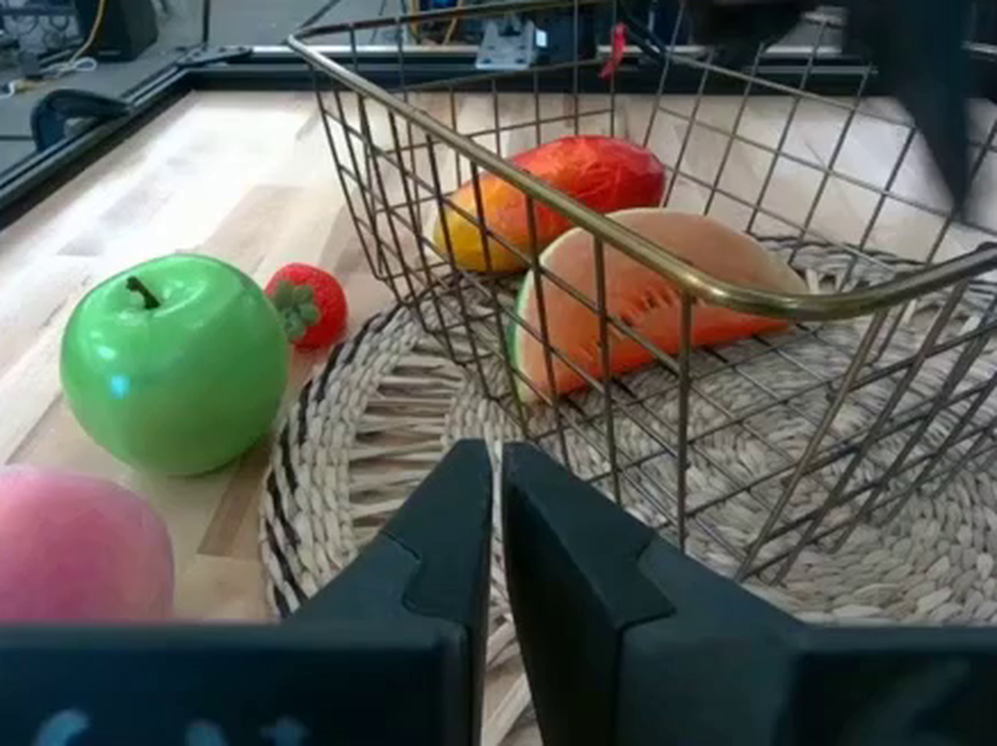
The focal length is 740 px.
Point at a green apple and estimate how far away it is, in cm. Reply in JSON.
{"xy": [176, 347], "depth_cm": 23.0}
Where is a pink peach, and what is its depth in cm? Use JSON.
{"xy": [35, 548], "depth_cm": 16.7}
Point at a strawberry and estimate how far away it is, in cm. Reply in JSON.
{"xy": [302, 290], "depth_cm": 31.3}
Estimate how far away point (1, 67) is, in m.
3.257
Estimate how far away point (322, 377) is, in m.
0.275
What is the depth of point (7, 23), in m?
3.327
